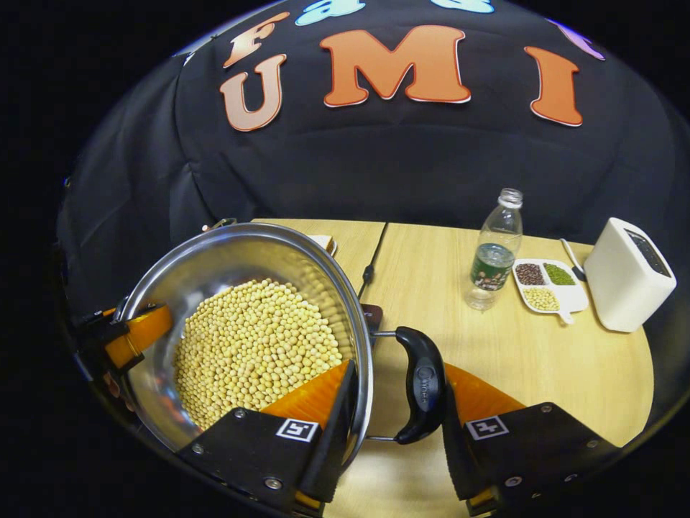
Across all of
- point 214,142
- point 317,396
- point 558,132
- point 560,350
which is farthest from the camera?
point 214,142

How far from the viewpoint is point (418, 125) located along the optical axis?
45.2 centimetres

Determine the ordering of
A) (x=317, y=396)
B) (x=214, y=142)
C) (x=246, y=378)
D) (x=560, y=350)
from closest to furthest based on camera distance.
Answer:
(x=317, y=396)
(x=246, y=378)
(x=560, y=350)
(x=214, y=142)

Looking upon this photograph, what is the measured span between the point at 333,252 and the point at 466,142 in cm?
44.2

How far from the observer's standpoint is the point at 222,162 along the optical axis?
2.117 ft

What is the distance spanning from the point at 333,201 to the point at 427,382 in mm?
650

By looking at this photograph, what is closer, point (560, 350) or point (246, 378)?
point (246, 378)

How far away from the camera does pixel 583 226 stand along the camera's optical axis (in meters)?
0.406

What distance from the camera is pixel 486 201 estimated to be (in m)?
0.515

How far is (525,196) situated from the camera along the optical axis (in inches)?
17.81

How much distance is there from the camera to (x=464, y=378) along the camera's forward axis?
9.5cm

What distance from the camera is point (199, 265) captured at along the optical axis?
0.748 feet

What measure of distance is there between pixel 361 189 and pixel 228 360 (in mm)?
576

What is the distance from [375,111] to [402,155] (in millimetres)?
151

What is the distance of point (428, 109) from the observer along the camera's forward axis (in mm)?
406

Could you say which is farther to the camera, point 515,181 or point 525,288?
point 515,181

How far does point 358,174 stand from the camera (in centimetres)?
59.6

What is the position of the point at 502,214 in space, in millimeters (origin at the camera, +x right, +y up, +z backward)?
(191, 66, -231)

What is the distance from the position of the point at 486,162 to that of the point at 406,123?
0.754 ft

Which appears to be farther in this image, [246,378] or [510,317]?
[510,317]

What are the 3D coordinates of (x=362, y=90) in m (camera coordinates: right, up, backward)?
(0.014, 0.459, -0.412)

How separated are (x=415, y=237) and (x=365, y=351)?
0.470 metres

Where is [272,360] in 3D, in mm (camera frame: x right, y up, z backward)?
(-67, -97, -176)
